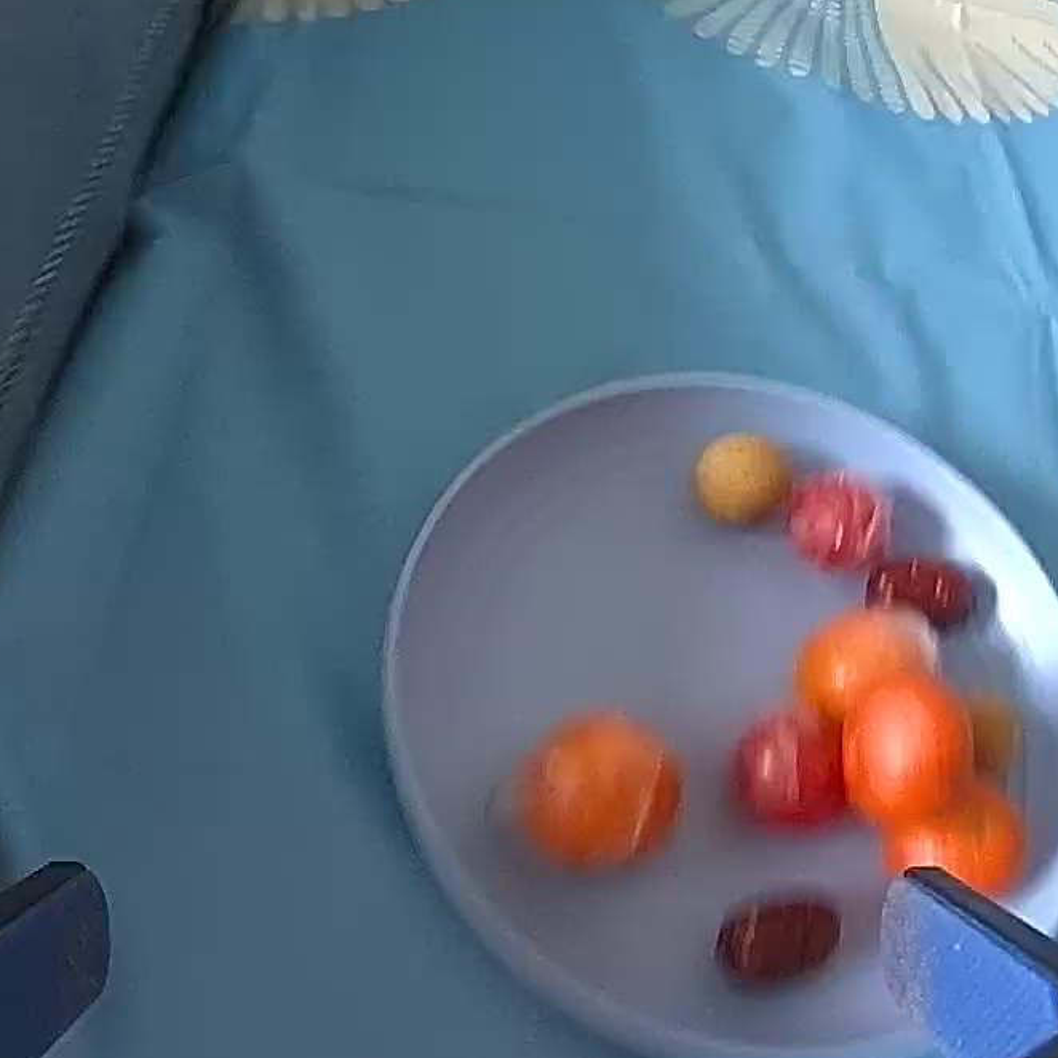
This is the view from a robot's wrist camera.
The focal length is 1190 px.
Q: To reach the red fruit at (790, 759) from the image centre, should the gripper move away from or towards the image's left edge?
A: away from
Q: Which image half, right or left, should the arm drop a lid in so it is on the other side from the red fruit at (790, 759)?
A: left
